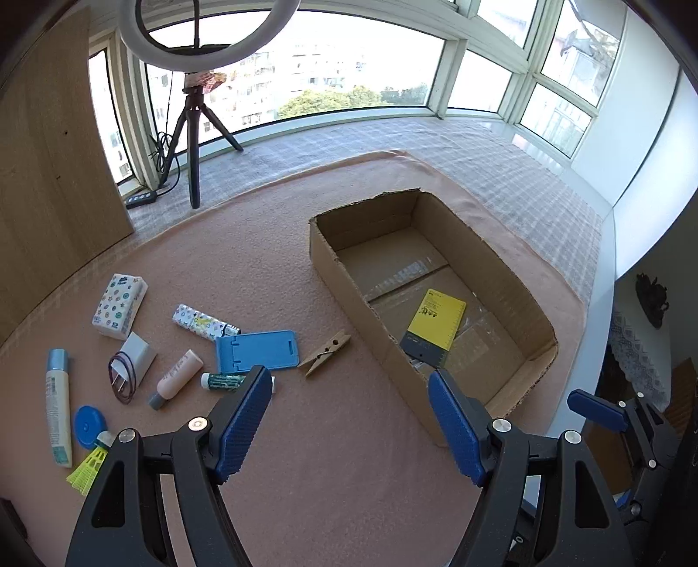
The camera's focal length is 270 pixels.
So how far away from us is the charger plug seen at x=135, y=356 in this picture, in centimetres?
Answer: 20.0 centimetres
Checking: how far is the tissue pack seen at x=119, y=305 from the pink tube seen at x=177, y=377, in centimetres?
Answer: 11.9 centimetres
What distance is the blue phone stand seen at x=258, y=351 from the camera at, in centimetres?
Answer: 23.8 centimetres
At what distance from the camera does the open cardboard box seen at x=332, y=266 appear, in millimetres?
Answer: 239 millimetres
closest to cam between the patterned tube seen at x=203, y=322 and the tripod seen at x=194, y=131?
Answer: the patterned tube
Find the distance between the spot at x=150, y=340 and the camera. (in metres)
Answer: 0.232 metres
